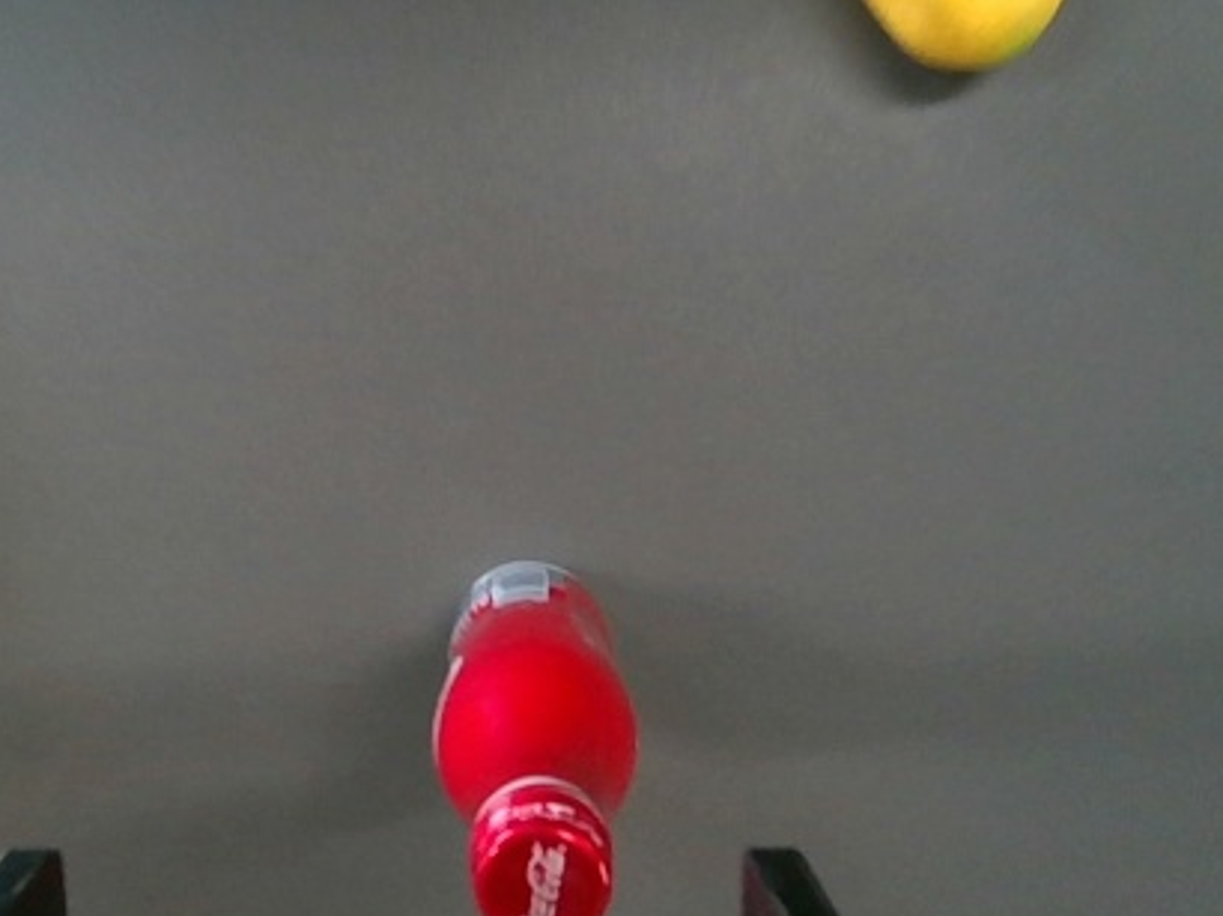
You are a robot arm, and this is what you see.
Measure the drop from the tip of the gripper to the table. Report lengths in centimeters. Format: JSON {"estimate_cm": 24.5}
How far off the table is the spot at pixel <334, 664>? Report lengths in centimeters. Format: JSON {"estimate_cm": 0.0}
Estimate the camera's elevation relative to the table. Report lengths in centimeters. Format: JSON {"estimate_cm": 39.3}
